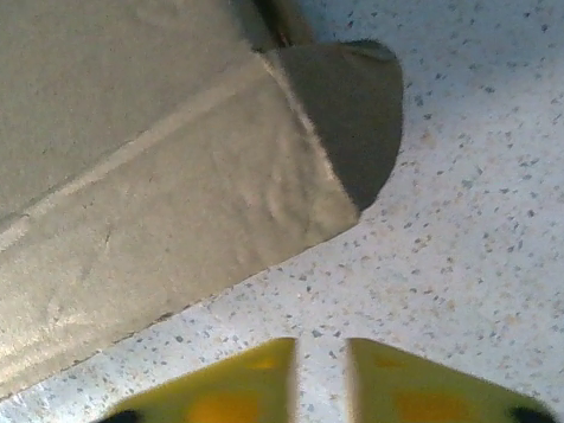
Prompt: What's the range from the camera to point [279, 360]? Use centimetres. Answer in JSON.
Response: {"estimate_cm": 8.0}

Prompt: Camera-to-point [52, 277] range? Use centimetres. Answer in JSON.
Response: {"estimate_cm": 14.2}

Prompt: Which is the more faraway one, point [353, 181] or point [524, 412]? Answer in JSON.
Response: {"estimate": "point [353, 181]"}

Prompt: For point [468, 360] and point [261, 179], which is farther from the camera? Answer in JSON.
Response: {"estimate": "point [468, 360]"}

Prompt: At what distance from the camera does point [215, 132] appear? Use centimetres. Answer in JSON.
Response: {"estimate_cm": 12.1}

